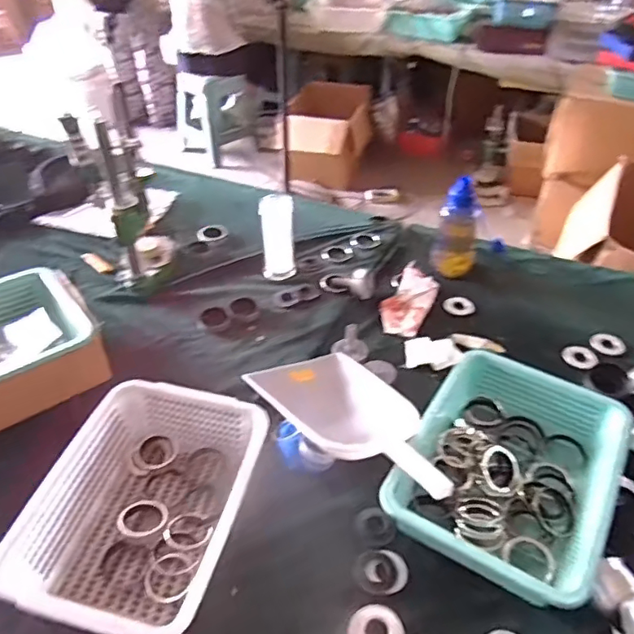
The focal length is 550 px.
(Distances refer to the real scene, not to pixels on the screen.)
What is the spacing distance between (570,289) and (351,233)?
20.73 inches

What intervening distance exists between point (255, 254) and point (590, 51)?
1626 millimetres

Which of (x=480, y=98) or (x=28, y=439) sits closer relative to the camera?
(x=28, y=439)

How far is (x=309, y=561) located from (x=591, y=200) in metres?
1.236

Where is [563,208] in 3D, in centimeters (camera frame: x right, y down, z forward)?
(98.2, -43.1, 220.5)

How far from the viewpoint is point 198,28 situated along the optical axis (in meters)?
2.486

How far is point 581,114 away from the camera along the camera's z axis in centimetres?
194.1

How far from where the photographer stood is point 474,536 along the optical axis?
2.584ft

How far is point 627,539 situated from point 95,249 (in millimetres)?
1214

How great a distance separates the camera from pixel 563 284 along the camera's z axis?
49.77 inches

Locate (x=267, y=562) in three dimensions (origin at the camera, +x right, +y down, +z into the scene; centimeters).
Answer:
(-6.9, 34.0, 75.8)

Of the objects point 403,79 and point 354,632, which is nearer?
point 354,632

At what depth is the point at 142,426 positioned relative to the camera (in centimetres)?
88.9

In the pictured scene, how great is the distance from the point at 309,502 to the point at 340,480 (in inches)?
2.38

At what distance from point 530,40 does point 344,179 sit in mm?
940

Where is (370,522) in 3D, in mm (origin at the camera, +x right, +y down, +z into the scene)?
(80, 308, 821)

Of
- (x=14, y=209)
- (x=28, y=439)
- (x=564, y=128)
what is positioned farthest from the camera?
(x=564, y=128)

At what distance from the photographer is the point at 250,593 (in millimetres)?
731

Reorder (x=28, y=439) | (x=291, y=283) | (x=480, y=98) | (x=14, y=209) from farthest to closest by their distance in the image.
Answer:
(x=480, y=98) → (x=14, y=209) → (x=291, y=283) → (x=28, y=439)

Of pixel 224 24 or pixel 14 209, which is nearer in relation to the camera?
pixel 14 209

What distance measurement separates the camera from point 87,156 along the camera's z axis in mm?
1067

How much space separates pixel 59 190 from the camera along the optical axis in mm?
1385

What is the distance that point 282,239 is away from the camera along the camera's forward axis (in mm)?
1192
